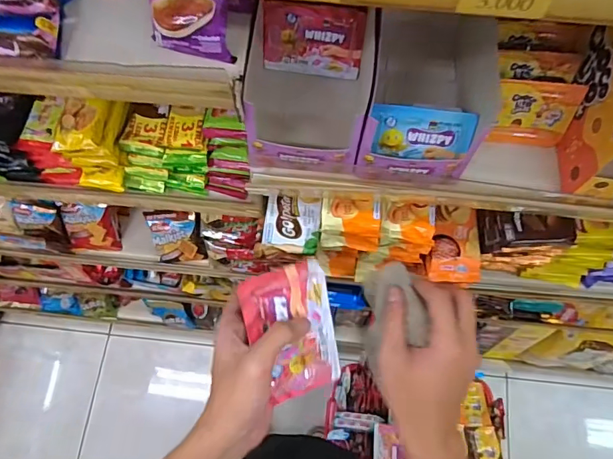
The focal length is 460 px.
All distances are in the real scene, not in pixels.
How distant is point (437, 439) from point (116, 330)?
120.6 centimetres

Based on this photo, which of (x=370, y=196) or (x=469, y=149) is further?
(x=370, y=196)

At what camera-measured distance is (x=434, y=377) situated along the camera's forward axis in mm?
357

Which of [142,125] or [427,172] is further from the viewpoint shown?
[142,125]

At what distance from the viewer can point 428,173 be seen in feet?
1.529

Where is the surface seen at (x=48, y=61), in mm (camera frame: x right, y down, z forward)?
(-208, -135, 381)

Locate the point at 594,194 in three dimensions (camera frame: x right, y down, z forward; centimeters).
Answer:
(28.1, -3.4, 44.8)

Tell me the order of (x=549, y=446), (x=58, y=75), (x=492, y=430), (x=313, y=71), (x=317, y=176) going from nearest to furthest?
1. (x=58, y=75)
2. (x=317, y=176)
3. (x=313, y=71)
4. (x=492, y=430)
5. (x=549, y=446)

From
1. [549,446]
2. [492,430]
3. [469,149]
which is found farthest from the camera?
[549,446]

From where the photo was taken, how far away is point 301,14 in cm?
49.7

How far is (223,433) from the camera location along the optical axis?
0.328m

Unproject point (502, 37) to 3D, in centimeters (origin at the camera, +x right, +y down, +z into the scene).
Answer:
(20.9, -20.4, 50.0)

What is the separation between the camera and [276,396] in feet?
1.190

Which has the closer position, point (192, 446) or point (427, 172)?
point (192, 446)

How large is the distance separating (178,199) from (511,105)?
398 mm

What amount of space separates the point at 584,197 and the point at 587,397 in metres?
1.065

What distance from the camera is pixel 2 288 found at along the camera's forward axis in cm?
123.2

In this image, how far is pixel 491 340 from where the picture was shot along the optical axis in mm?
1094

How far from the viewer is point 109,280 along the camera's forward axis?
3.291 ft

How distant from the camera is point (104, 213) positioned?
777mm

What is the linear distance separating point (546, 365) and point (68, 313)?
49.90 inches

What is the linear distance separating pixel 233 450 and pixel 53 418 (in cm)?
130.2

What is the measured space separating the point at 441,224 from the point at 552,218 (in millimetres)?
129
